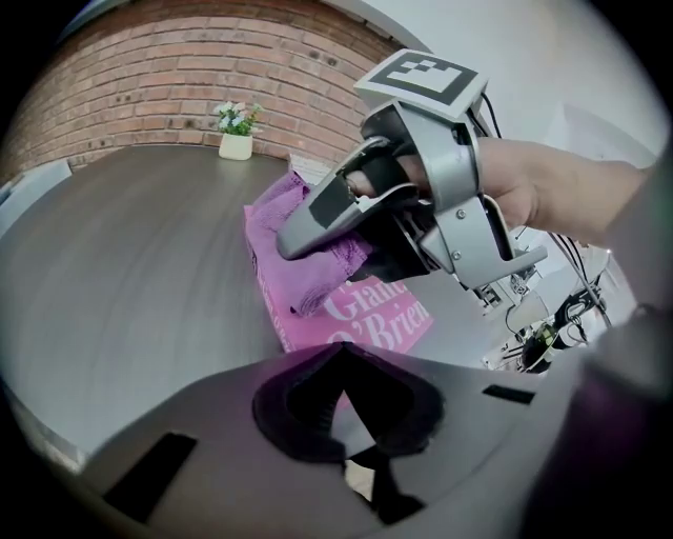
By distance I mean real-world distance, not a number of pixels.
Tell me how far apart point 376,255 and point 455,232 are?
72 mm

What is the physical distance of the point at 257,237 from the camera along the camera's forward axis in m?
0.136

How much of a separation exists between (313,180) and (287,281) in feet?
1.398

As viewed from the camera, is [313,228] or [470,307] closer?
[313,228]

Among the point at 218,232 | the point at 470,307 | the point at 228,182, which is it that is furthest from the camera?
the point at 470,307

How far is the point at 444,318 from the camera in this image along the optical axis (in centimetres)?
24.1

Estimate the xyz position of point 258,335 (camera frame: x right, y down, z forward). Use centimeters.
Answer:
(-6.9, 5.8, 11.8)

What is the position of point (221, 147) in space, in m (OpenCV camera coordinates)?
(-0.372, -0.371, 0.359)

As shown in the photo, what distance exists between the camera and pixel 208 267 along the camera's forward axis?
0.139 metres

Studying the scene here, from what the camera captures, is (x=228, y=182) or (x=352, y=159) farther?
(x=228, y=182)

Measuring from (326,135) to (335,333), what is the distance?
738 mm

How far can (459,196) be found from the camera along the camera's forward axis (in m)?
0.079

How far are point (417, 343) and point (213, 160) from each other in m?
0.651

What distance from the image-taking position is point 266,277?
135 mm

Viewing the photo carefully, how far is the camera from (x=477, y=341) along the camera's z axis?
236 mm

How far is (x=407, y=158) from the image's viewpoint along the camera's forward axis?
0.096m

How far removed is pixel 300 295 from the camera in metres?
0.128

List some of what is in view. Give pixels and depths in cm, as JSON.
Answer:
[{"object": "cloth", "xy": [317, 268], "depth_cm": 13.0}, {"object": "book", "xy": [363, 315], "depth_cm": 14.2}]
